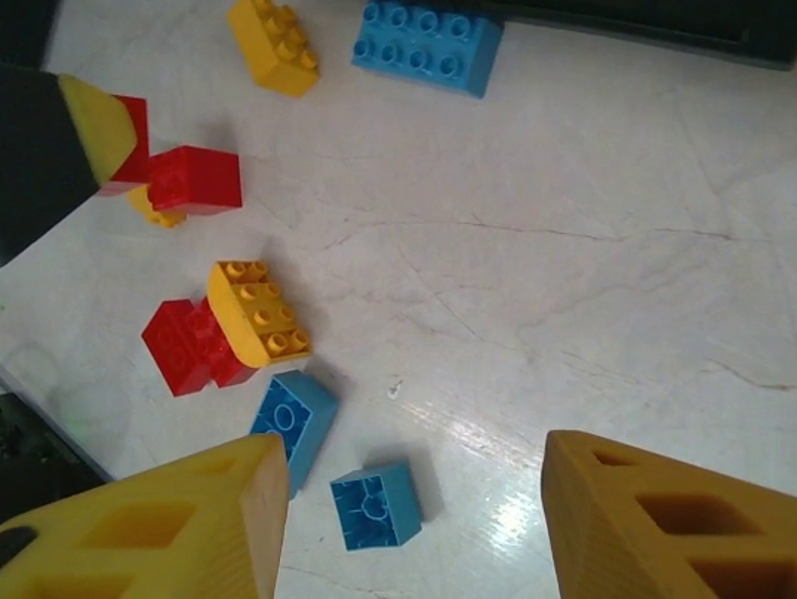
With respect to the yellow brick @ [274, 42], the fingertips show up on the right side of the frame.
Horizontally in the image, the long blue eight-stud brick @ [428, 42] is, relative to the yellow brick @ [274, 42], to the right.
